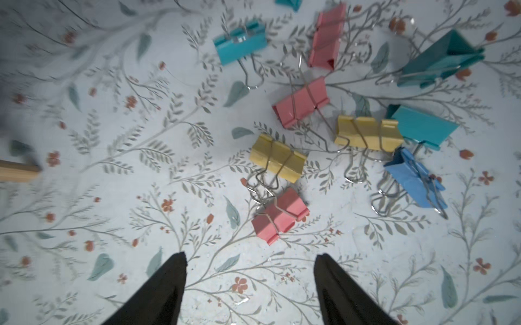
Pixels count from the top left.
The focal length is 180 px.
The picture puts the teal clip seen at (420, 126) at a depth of 17cm.
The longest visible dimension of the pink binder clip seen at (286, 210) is 5cm.
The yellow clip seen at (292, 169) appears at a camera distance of 17cm.
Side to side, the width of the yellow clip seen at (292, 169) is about 3cm.
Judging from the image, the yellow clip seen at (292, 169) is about 5cm long.
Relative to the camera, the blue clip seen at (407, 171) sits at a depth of 16cm.
